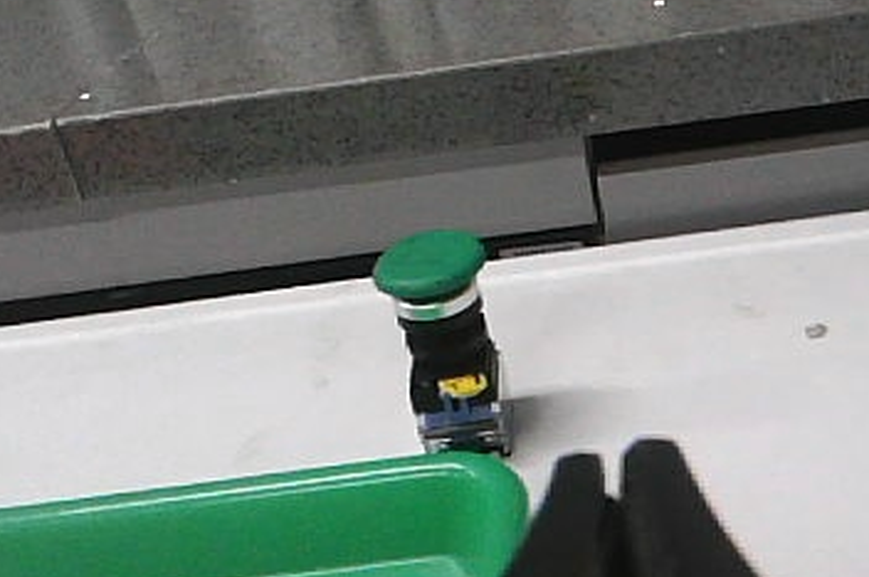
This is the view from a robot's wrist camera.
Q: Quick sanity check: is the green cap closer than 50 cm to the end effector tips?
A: Yep.
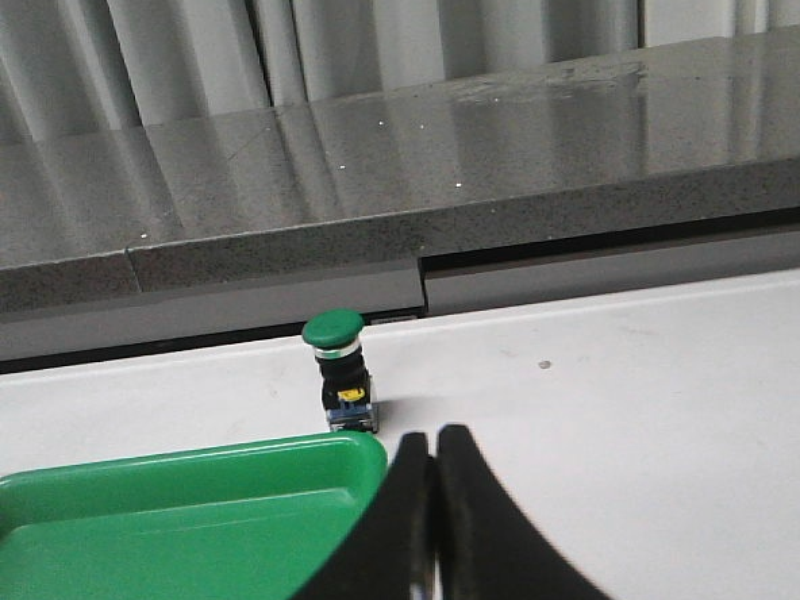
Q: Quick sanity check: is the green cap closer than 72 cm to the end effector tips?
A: Yep.
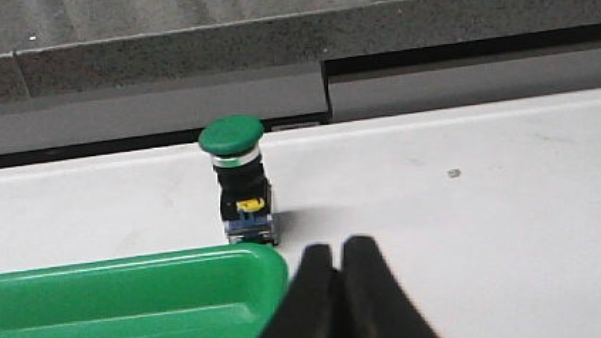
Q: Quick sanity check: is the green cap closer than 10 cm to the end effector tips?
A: Nope.
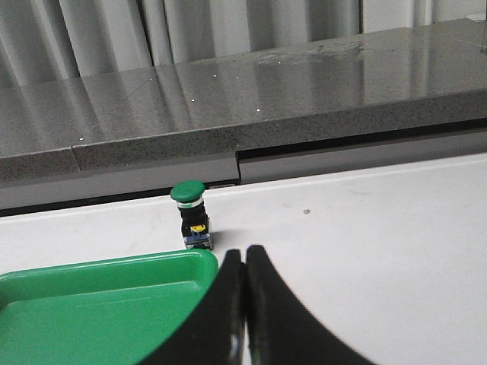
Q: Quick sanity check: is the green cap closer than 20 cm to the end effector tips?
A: Nope.
